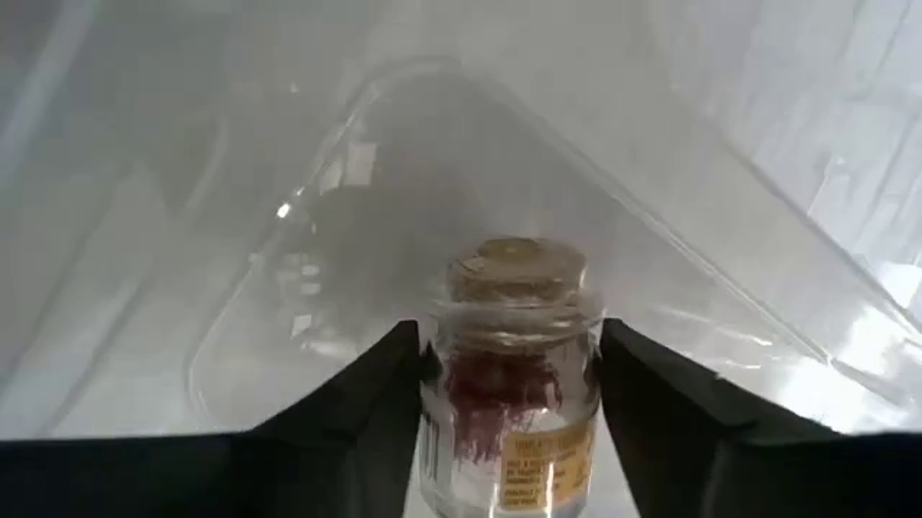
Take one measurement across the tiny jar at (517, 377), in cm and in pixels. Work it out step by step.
Physical span ≈ 3.4 cm
Edge pixels: (425, 376), (595, 379)
Span in pixels = √((595 - 425)² + (379 - 376)²) = 170 px
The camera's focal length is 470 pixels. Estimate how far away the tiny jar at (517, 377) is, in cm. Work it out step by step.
Depth = focal length × physical span / span in pixels = 470 × 3.4 / 170 = 9.4 cm
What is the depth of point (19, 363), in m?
0.115
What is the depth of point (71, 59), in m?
0.099
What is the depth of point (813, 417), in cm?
15.0
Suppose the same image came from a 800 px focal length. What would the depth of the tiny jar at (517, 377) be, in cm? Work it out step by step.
Depth = focal length × physical span / span in pixels = 800 × 3.4 / 170 = 16.0 cm
